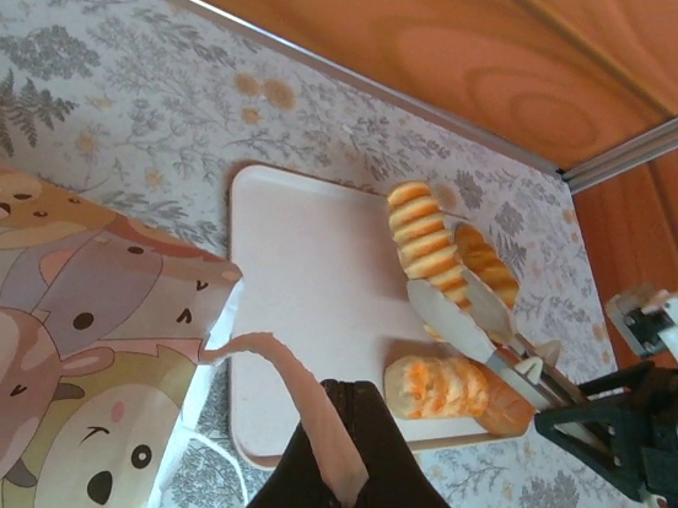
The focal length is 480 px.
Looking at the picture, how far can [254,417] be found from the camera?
1.268 feet

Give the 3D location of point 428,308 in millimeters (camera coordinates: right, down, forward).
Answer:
(76, 47, 415)

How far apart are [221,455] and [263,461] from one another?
0.110 ft

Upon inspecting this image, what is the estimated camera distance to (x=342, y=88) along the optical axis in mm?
592

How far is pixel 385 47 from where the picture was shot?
612 millimetres

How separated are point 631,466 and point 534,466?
0.29 metres

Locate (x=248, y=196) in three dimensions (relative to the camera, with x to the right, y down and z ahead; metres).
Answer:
(-0.086, -0.054, 0.453)

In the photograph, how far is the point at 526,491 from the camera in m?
0.55

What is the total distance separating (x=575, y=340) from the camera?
2.334 ft

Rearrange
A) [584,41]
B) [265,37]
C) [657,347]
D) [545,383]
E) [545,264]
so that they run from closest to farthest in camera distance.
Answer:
[657,347] < [545,383] < [265,37] < [584,41] < [545,264]

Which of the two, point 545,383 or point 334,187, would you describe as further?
point 334,187

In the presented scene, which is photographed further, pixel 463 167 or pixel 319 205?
pixel 463 167

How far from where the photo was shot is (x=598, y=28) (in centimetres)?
60.8

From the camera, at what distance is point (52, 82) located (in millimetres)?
380

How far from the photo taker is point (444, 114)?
0.72m

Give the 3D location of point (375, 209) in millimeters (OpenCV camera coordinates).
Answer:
(41, -52, 550)

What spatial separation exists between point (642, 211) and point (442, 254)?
60.1cm

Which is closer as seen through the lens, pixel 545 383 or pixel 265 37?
pixel 545 383

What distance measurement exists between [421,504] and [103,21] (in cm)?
49.5

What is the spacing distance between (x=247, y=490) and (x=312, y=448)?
1.125 feet

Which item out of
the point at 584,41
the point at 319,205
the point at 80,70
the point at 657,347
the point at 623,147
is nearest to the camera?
the point at 657,347

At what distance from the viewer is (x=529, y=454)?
0.57m

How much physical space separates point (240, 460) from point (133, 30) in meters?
0.40
